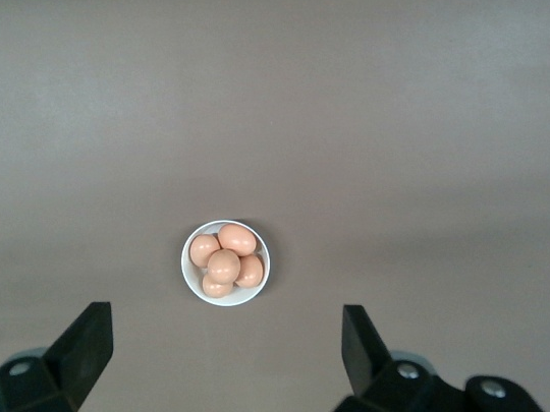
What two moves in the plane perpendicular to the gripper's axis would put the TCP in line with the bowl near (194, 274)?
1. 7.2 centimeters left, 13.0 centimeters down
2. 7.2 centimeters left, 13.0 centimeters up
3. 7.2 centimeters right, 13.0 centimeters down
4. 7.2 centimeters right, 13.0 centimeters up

1

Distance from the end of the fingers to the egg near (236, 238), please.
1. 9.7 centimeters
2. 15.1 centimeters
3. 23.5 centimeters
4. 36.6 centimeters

4

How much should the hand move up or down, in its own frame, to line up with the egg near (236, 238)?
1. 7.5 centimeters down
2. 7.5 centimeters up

1

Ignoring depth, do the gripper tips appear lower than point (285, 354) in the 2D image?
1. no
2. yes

1

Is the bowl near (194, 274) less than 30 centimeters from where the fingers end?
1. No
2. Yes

1

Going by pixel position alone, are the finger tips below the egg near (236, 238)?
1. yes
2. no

1

